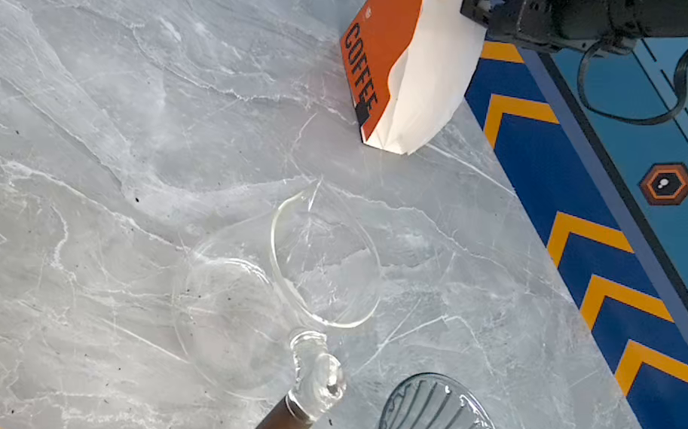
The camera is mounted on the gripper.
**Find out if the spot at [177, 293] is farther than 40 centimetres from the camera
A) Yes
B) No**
B) No

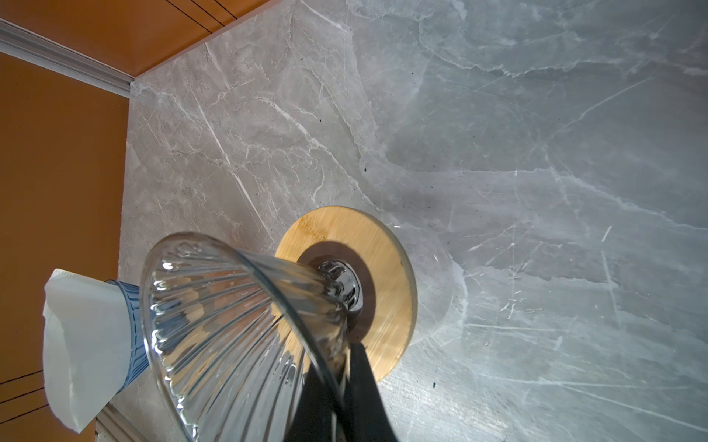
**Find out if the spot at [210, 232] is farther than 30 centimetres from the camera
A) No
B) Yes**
B) Yes

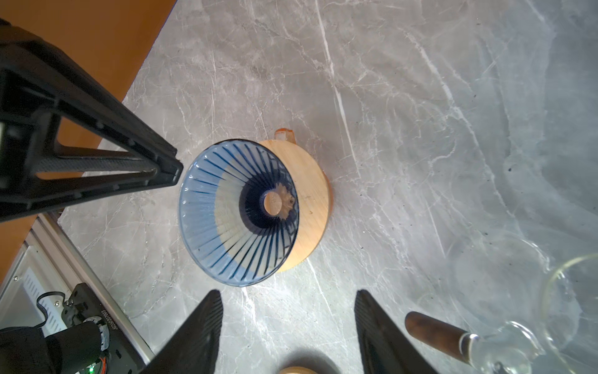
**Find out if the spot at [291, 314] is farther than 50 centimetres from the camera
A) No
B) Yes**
A) No

